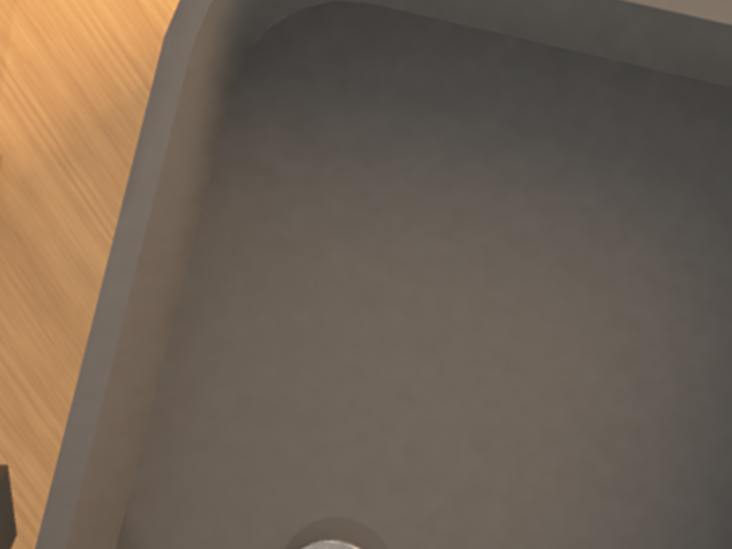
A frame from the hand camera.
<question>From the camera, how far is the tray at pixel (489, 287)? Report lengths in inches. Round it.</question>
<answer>approximately 7 in</answer>
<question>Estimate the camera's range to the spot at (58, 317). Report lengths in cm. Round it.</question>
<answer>approximately 20 cm</answer>
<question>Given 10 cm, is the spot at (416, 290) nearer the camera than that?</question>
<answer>nope</answer>
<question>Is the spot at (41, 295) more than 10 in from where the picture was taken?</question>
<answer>nope</answer>
